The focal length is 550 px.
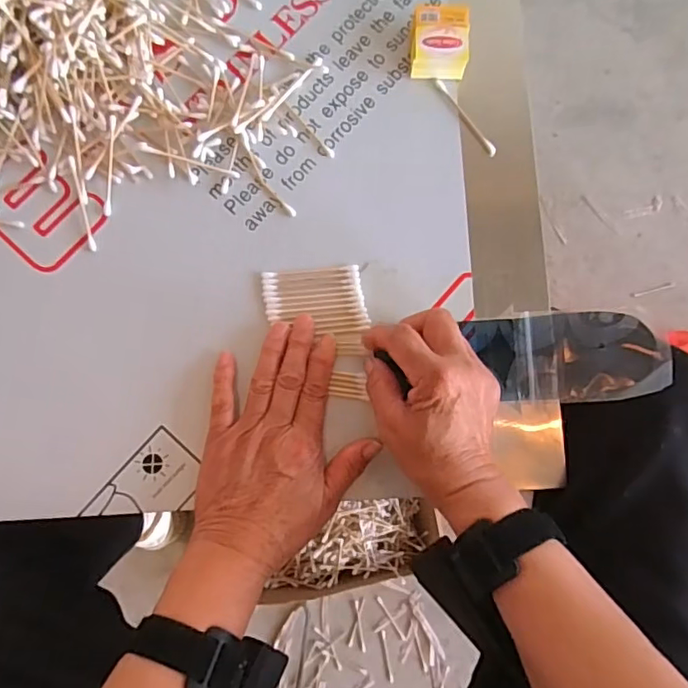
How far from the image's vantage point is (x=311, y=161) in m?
0.423

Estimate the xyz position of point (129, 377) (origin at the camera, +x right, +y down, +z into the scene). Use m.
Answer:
(-0.155, 0.025, 0.403)

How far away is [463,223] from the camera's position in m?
0.418

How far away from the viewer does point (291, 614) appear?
0.800 m

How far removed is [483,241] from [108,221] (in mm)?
280

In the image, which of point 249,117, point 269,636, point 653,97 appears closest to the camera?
point 249,117

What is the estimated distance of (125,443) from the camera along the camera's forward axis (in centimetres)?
39.4

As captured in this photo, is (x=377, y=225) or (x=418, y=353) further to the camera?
(x=377, y=225)

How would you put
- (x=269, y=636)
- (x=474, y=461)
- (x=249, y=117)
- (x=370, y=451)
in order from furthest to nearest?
(x=269, y=636) → (x=249, y=117) → (x=370, y=451) → (x=474, y=461)

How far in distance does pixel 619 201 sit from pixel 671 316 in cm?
20.2

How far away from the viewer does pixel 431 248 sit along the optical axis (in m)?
0.416

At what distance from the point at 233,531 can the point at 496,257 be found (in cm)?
26.8

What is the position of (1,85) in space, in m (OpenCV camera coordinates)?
(-0.243, -0.184, 0.398)

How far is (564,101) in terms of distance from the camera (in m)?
0.915

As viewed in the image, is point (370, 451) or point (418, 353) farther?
point (370, 451)

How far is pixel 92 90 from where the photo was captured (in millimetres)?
414

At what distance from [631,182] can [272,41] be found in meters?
0.702

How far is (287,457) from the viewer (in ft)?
1.181

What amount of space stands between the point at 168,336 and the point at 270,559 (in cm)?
17.4

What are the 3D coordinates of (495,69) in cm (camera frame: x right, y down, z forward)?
(11.7, -21.3, 42.8)

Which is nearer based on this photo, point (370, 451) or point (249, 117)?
point (370, 451)

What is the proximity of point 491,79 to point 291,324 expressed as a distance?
0.806 ft

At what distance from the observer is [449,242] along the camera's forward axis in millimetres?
416
